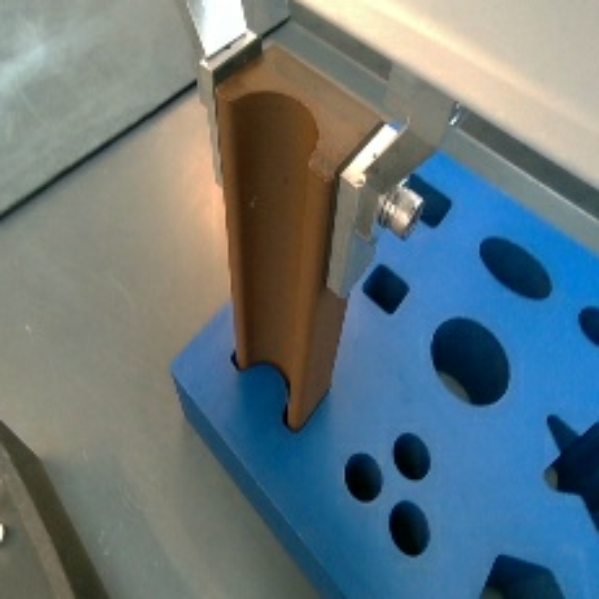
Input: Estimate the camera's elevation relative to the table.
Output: 246 millimeters
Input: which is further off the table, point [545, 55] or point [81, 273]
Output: point [545, 55]
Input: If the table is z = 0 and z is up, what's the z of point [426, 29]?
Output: 206 millimeters
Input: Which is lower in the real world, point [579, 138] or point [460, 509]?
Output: point [460, 509]
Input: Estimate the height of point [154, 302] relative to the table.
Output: 0 millimeters
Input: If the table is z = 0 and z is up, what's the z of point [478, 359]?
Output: 28 millimeters
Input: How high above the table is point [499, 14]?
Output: 212 millimeters
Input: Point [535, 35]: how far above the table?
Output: 212 millimeters
